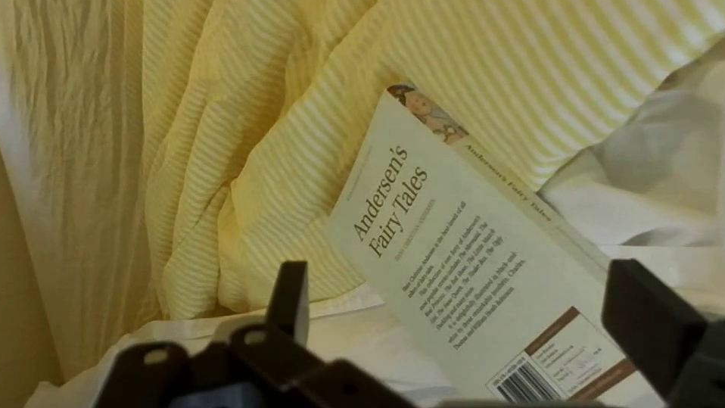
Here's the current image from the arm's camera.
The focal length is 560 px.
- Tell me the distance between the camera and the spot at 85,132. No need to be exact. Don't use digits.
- ninety-seven centimetres
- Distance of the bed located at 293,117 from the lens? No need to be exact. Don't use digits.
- thirty-eight centimetres
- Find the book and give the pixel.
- 443,268
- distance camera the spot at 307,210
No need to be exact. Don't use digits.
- forty-two centimetres
